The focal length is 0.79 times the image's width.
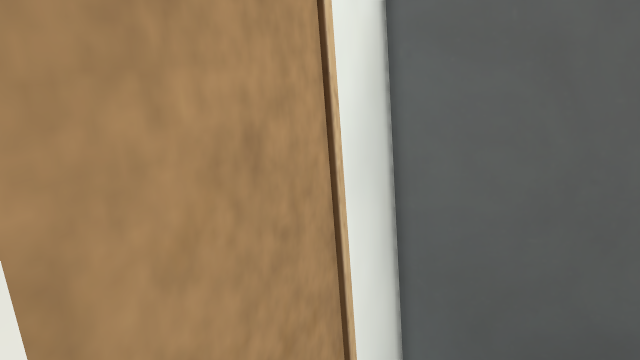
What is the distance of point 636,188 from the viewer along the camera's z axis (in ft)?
2.332

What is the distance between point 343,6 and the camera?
1.953 feet

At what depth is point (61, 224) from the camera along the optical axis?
0.214 metres

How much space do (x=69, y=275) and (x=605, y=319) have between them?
78.6 cm

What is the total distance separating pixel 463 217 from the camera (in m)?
0.807

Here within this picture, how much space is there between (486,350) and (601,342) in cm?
17.1

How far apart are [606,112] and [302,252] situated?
50.3 cm

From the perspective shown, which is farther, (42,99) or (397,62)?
(397,62)

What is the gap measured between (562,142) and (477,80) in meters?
0.149

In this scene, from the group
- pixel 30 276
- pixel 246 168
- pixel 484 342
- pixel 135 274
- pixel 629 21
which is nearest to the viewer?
pixel 30 276

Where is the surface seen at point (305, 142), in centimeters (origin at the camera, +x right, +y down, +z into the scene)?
(-1.3, -3.4, 45.8)

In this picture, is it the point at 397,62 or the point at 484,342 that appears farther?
the point at 484,342

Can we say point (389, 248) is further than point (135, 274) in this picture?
Yes

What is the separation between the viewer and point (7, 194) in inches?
7.55

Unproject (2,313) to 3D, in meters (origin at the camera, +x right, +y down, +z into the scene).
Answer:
(-0.117, 0.049, 0.189)

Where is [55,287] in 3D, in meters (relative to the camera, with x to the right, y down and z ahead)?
(-0.110, 0.045, 0.212)

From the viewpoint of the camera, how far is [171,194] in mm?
282

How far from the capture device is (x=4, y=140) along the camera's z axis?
0.190 meters

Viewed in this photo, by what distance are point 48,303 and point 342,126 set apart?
42.6 centimetres

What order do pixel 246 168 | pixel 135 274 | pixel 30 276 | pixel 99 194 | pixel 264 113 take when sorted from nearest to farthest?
pixel 30 276 < pixel 99 194 < pixel 135 274 < pixel 246 168 < pixel 264 113

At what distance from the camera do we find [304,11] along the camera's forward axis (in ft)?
1.486

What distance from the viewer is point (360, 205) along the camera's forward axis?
2.186ft

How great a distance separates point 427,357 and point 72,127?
80.3 centimetres
